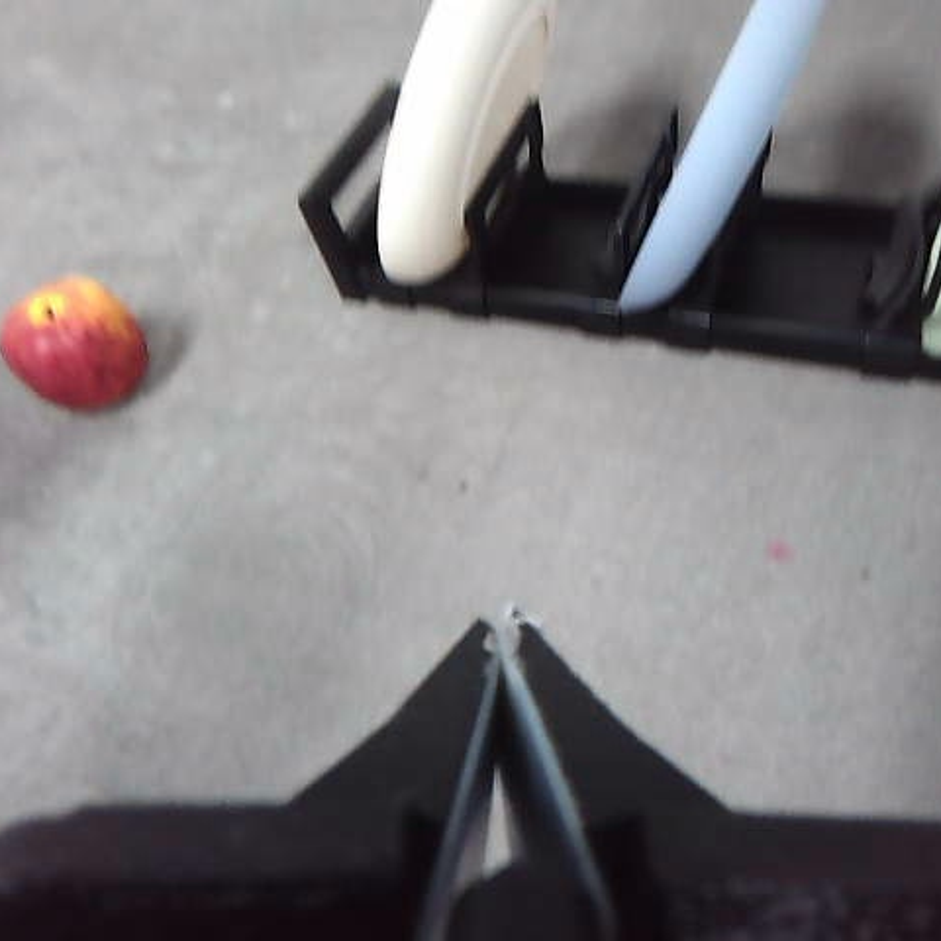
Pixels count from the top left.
Operator: The apple near (71, 342) closer than 20 centimetres to the fingertips? Return a boolean.
Robot: False
